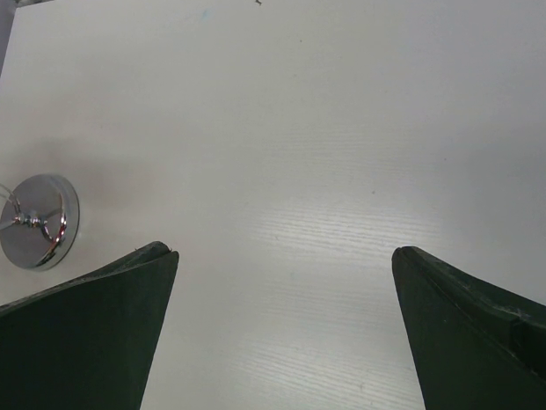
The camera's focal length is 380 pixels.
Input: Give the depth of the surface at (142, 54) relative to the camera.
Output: 22.7 in
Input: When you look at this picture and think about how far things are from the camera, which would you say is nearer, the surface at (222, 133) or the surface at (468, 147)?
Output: The surface at (468, 147)
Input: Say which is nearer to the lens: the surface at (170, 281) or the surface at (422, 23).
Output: The surface at (170, 281)
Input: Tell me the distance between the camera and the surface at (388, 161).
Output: 15.7 in
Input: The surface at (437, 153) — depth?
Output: 15.0 in
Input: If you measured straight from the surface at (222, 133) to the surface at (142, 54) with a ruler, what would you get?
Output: 8.1 in
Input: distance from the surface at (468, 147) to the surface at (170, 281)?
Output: 13.2 in
